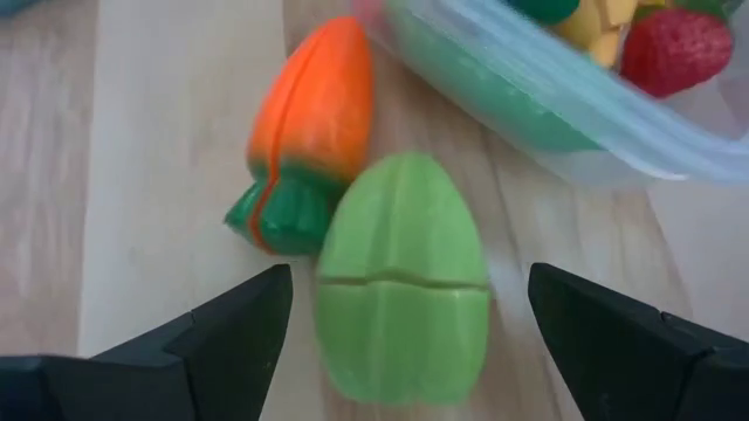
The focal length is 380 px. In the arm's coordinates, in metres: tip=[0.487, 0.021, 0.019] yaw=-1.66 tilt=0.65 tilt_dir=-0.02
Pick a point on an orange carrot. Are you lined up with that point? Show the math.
Orange carrot: pixel (316, 111)
Where the gripper would land if it went straight down: (413, 277)
Gap right in the image: about -0.030 m
Gap up in the image: about 0.052 m
Image right, in the arm's axes = (cos(yaw), sin(yaw)) = (cos(-1.66), sin(-1.66)) = (-0.089, -0.996)
Image up, in the arm's axes = (-sin(yaw), cos(yaw)) = (0.996, -0.089)
Move = gap right * image right + gap up * image up = -0.030 * (-0.089, -0.996) + 0.052 * (0.996, -0.089) = (0.054, 0.025) m
New position = tip + move = (0.487, 0.021) + (0.054, 0.025) = (0.541, 0.046) m
Length of the move = sqrt(0.054^2 + 0.025^2) = 0.060 m
Lined up (within 0.02 m)? 0.060 >= 0.02, so no
